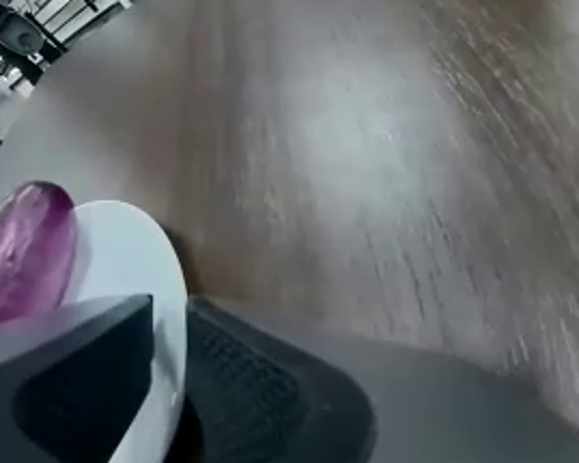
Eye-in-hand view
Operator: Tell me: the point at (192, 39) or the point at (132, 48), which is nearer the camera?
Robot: point at (192, 39)
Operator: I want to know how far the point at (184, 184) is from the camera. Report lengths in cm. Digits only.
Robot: 15.3
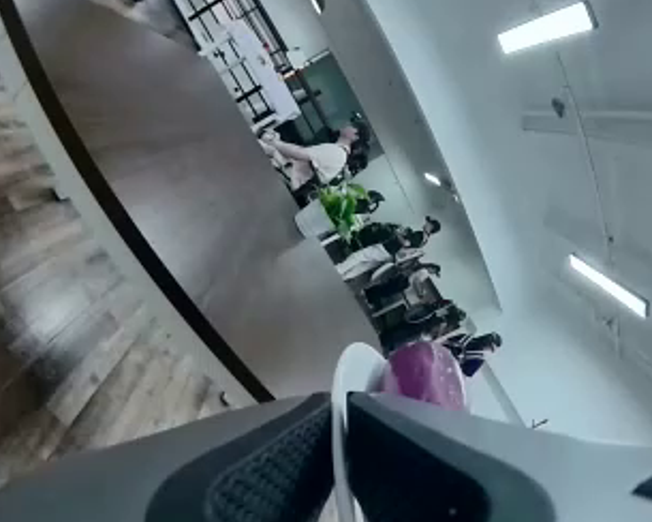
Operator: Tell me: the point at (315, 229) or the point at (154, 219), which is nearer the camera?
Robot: point at (154, 219)
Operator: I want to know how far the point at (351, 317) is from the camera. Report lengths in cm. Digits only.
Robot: 105.1
